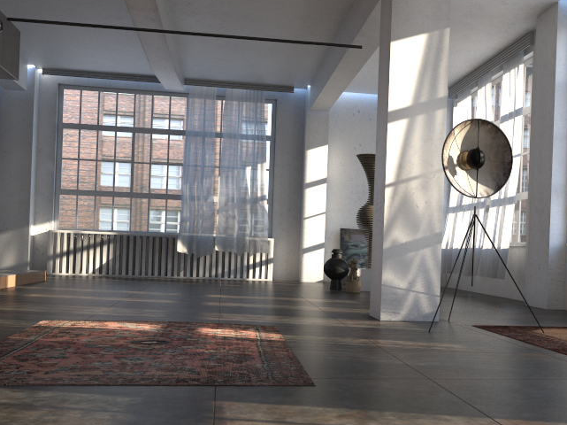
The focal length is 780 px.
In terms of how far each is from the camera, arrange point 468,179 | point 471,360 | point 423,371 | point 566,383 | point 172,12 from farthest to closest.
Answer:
point 172,12 → point 468,179 → point 471,360 → point 423,371 → point 566,383

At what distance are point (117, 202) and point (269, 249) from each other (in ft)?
10.6

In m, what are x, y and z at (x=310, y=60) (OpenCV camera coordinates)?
(0.47, -2.65, 13.91)

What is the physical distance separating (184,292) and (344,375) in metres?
7.19

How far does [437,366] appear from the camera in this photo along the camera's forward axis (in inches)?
177

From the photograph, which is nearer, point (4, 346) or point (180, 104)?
point (4, 346)

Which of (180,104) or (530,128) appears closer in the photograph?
(530,128)

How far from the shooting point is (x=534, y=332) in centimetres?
658

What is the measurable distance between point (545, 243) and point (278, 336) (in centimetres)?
534

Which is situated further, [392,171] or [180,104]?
[180,104]

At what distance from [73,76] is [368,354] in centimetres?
1240

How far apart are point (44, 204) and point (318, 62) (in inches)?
244

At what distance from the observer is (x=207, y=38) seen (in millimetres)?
12886

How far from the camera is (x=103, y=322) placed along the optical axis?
6.30 m

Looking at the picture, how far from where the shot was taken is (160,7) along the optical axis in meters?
10.1

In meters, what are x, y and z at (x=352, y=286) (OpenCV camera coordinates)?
(1.09, 1.17, 12.35)

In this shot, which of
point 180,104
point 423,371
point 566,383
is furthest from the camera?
point 180,104

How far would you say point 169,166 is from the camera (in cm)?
1622

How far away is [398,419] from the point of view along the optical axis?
3024 millimetres

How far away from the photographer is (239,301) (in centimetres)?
957

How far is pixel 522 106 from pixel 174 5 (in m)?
5.27

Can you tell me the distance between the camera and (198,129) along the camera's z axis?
16095mm

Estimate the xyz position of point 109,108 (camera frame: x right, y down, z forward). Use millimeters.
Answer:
(-3430, -2050, 16186)
